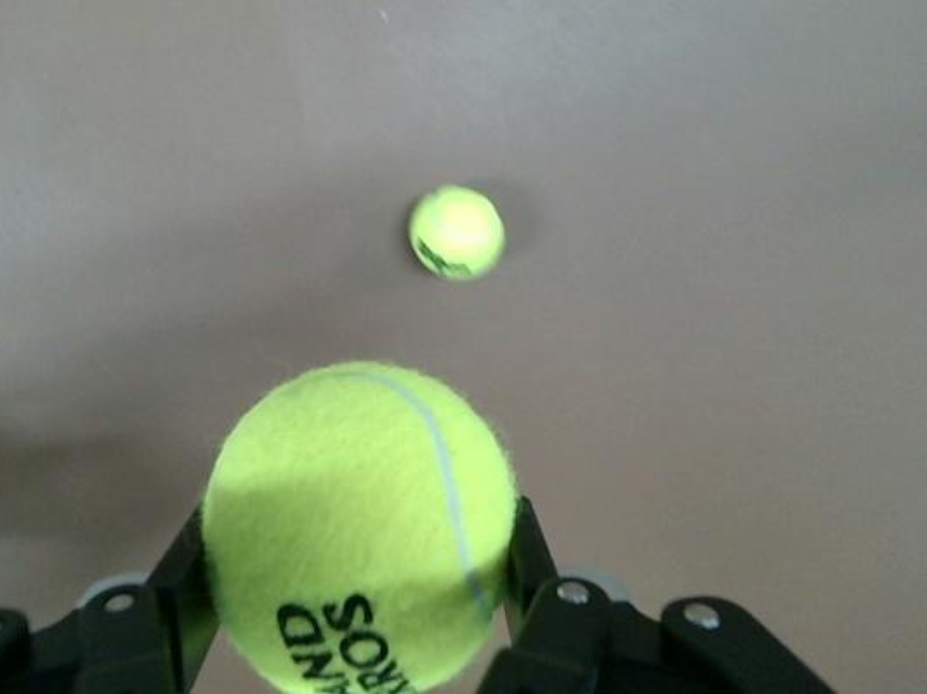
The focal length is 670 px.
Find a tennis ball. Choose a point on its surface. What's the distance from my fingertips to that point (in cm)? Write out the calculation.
Where the fingertips would meet: pixel (364, 524), depth ≈ 16.4 cm
Tennis ball: pixel (360, 507), depth ≈ 11.8 cm
Forward = object depth − fingertip depth = 11.8 − 16.4 = -4.6 cm
Right of the fingertips ≈ 0.2 cm
Down from the fingertips ≈ -2.0 cm
Total distance = √(forward² + right² + down²) = √((-4.6)² + 0.2² + (-2.0)²) = 5.0 cm
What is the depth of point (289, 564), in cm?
11.7
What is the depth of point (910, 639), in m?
0.628
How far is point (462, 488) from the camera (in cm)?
12.3
